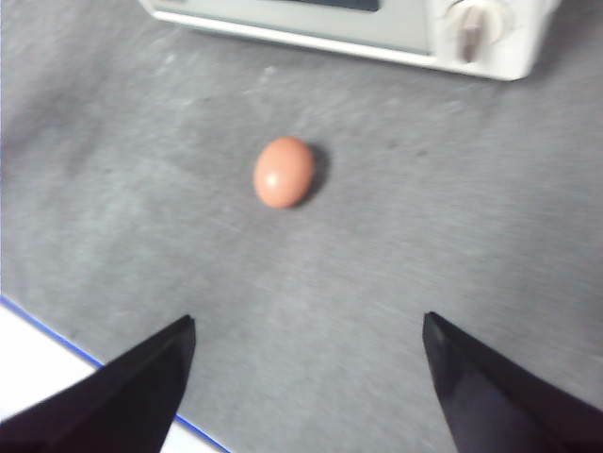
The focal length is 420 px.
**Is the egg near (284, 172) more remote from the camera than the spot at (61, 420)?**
yes

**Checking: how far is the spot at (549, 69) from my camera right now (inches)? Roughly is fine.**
around 13 inches

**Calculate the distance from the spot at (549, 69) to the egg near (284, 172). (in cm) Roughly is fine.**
around 21 centimeters

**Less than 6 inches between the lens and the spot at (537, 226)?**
no

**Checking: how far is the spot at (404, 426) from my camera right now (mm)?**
around 271 millimeters

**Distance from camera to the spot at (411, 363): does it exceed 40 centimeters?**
no

